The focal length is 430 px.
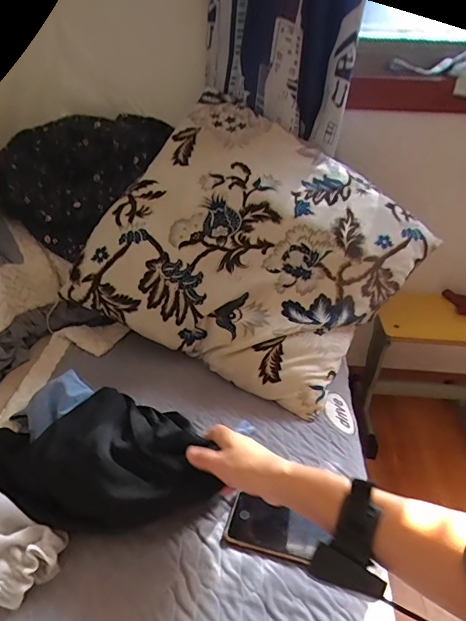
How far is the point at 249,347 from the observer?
2.574 ft

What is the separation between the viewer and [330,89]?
89.6 cm

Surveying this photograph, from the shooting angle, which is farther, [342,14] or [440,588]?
[342,14]

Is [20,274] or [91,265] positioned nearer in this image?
[91,265]

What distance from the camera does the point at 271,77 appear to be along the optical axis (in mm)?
894

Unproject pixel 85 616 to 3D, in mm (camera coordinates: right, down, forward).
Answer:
(-159, 331, 468)

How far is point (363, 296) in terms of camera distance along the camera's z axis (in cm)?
83.7

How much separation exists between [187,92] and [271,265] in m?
0.53

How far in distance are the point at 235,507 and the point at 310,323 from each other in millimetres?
357

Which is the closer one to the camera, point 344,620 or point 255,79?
point 344,620

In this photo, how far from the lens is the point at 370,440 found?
122.3cm

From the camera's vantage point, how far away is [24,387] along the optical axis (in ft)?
2.57

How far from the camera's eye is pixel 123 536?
1.752 ft

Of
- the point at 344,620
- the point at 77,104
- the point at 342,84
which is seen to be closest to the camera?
the point at 344,620

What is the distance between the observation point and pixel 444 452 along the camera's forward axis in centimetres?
122.9

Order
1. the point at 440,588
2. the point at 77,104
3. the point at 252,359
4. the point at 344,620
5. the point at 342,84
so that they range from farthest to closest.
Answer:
the point at 77,104
the point at 342,84
the point at 252,359
the point at 344,620
the point at 440,588

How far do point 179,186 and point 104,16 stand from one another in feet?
1.59

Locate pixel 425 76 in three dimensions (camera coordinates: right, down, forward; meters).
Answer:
(0.447, -0.544, 1.008)

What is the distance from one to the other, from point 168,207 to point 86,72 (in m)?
0.50

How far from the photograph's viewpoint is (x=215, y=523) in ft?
1.87

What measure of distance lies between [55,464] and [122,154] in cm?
68.1

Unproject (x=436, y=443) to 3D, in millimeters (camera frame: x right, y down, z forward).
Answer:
(581, 378, 1234)

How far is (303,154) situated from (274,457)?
0.67m
